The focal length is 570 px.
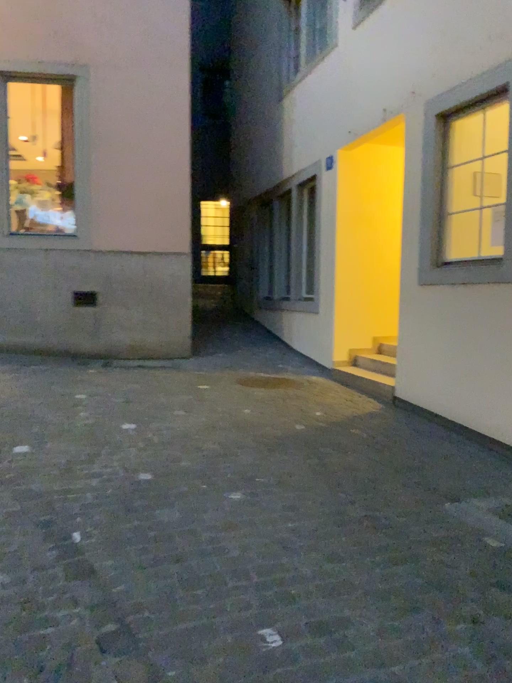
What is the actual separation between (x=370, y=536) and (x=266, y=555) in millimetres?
551

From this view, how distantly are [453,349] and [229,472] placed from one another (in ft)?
7.07

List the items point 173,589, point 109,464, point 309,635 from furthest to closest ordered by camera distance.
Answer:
1. point 109,464
2. point 173,589
3. point 309,635

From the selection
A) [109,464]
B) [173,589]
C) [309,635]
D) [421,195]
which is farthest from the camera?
[421,195]

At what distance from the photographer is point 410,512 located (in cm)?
305

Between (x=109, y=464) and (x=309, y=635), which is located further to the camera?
(x=109, y=464)

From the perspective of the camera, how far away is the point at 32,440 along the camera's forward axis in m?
3.79

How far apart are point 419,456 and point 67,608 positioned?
257cm

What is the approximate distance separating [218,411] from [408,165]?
8.57 ft

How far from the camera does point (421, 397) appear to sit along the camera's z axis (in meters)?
4.79

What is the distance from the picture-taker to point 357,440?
416cm

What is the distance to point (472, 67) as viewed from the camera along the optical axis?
4164 millimetres

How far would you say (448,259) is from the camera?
4711mm

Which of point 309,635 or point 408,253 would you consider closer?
point 309,635

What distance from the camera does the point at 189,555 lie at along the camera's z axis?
2.51 metres

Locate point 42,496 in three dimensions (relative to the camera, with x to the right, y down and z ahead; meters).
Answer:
(-1.11, 0.85, 2.98)

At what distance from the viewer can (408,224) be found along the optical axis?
484 cm

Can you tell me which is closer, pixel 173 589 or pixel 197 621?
pixel 197 621

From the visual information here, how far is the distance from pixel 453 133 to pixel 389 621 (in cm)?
381

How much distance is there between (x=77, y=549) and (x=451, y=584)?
1.60 metres

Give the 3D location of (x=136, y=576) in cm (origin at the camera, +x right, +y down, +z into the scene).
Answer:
(-49, 99, 232)

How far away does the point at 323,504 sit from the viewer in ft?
10.1

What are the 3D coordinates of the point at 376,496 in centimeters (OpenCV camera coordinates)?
(69, 92, 322)
